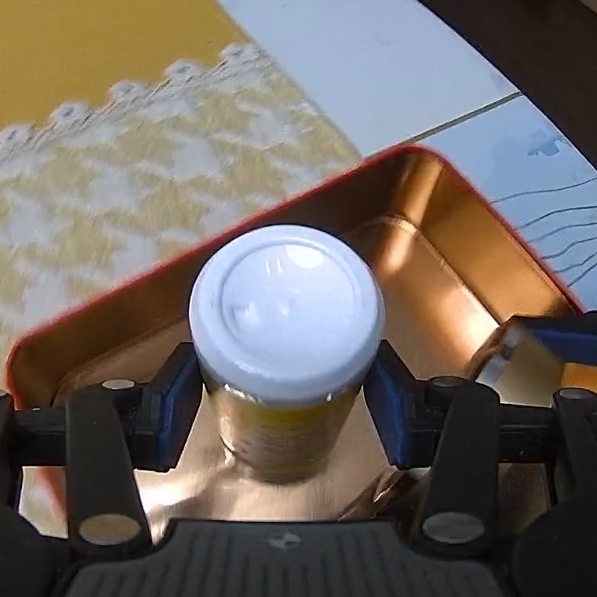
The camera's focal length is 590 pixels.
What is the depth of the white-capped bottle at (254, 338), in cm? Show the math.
Real size ≈ 4.1 cm
Opposite edges: (188, 309), (361, 386)
Apparent size = sqrt((361 - 188)^2 + (386 - 309)^2) = 189 px
Depth = focal length * real size / apparent size = 590 * 4.1 / 189 = 12.8 cm
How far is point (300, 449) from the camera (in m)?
0.147
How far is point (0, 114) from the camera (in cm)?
31.0
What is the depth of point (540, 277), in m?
0.207
